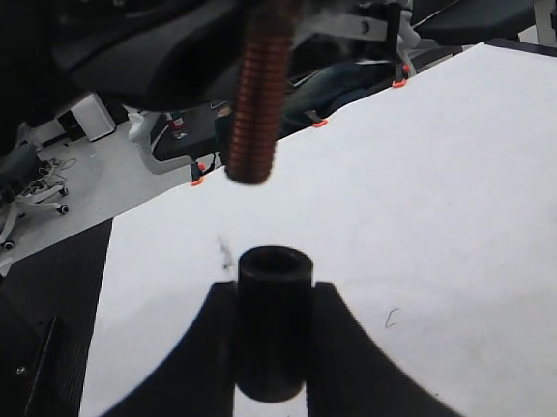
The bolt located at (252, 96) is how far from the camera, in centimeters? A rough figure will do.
Estimated at 8 centimeters.
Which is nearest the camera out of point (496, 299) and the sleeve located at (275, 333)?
The sleeve located at (275, 333) is closer to the camera.
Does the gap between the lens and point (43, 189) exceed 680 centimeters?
No
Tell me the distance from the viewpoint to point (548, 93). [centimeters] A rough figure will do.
Estimated at 52 centimeters.
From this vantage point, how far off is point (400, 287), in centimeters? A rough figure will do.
36 centimeters, roughly.
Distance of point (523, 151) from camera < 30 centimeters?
No
